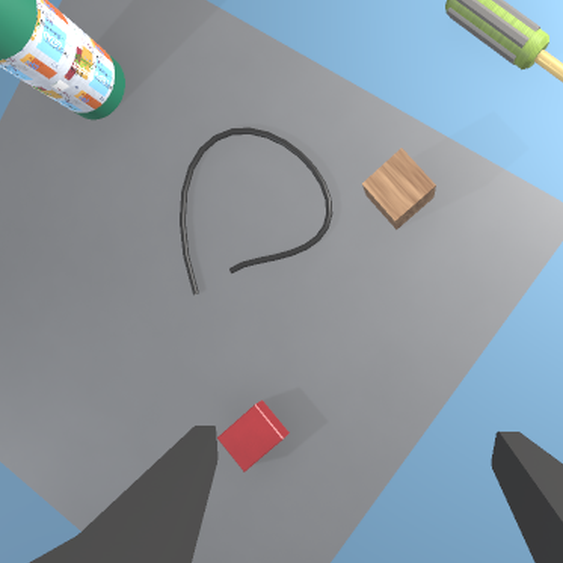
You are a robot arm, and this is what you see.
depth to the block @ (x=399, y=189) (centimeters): 33.0
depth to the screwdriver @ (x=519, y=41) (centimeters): 32.8
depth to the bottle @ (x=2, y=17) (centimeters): 31.5
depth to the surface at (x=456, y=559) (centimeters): 33.4
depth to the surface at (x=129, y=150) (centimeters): 42.4
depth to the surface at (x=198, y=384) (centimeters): 39.4
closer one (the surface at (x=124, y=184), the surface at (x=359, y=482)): surface at (x=359, y=482)
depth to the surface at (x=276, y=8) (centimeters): 39.9
